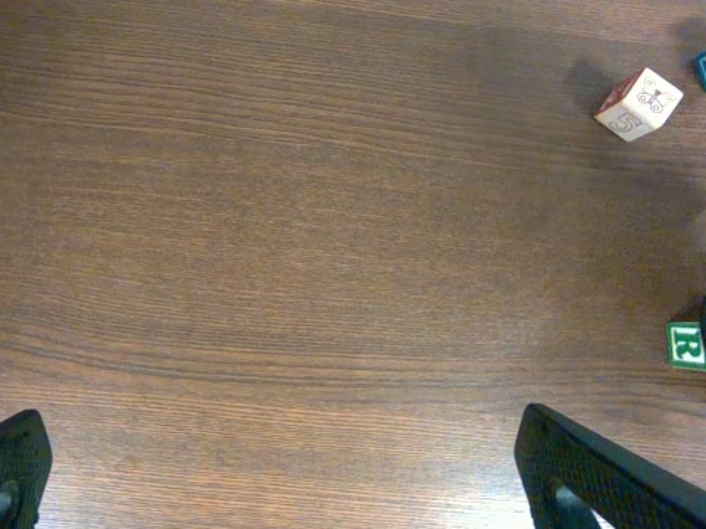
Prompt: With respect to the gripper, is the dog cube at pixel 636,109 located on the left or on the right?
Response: Right

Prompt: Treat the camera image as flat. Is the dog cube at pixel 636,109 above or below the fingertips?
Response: Above

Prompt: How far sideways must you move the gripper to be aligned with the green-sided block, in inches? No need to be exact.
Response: Right: 11 inches

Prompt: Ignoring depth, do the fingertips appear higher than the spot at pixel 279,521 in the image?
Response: Yes

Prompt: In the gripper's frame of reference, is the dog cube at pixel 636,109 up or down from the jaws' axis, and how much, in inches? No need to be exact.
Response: Up: 1 inch

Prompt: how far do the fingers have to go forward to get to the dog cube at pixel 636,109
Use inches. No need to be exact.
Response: 10 inches

